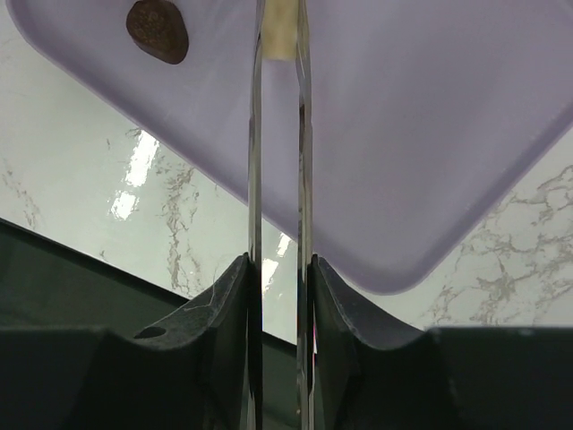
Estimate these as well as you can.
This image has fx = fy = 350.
<question>So how far away from us is the point at (x=124, y=34) in this picture? Say it as you would aloud.</question>
<answer>Twenty centimetres.</answer>
<question>So how far away from us is the point at (x=210, y=349) in this picture? Say it as you would aloud.</question>
<answer>Six centimetres.</answer>
<question>So how far away from us is the point at (x=396, y=19) in this picture? Say it as you would aloud.</question>
<answer>Twenty centimetres.</answer>
<question>So how far away from us is the point at (x=460, y=240) in this picture? Say it as you would aloud.</question>
<answer>Twenty-four centimetres.</answer>
